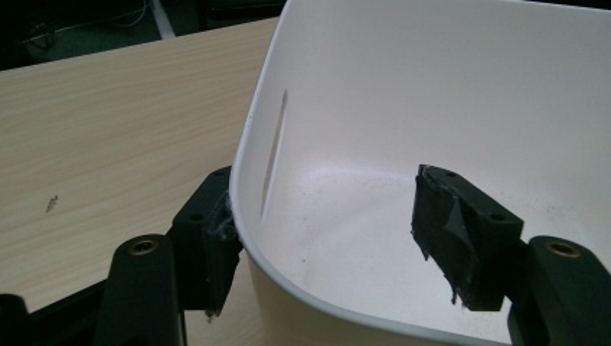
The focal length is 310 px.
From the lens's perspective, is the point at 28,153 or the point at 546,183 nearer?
the point at 546,183

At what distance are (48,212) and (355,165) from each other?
243 millimetres

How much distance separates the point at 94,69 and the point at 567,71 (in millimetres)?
459

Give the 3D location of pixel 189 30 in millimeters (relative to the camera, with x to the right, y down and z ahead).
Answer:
(-631, -775, 1693)

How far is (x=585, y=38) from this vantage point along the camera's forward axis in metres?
0.207

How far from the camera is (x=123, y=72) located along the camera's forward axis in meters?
0.365

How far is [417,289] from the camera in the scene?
20.9 cm

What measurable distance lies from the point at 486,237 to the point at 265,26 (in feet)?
1.565

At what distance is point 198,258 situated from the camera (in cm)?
6.8

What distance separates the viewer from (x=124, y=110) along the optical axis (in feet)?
1.052

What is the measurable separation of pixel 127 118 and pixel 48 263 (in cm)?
15.3

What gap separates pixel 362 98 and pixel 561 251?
0.622ft

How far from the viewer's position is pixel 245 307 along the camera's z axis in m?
0.203

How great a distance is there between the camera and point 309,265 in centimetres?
21.2

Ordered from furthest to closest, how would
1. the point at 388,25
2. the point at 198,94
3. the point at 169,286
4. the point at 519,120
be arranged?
the point at 198,94 → the point at 519,120 → the point at 388,25 → the point at 169,286

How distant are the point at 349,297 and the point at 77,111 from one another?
0.317 m

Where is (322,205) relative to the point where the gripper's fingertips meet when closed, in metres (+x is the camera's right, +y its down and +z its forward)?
(0.003, 0.017, 0.126)

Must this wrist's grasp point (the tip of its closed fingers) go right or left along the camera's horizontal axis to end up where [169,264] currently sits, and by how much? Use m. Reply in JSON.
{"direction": "left", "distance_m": 0.037}

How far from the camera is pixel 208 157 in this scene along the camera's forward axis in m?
0.286

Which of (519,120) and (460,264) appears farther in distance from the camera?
(519,120)

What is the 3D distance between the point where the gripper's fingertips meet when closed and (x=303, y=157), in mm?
133

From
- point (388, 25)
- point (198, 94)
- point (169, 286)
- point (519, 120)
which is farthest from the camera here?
point (198, 94)

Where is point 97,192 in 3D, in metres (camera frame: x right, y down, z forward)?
(-0.169, 0.016, 0.253)

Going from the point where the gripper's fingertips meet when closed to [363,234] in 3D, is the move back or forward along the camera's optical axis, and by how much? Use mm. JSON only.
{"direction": "forward", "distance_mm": 116}

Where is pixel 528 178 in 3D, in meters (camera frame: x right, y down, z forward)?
(0.182, 0.004, 0.253)

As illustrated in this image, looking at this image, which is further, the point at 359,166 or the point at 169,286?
the point at 359,166

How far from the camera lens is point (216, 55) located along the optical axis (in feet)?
1.327
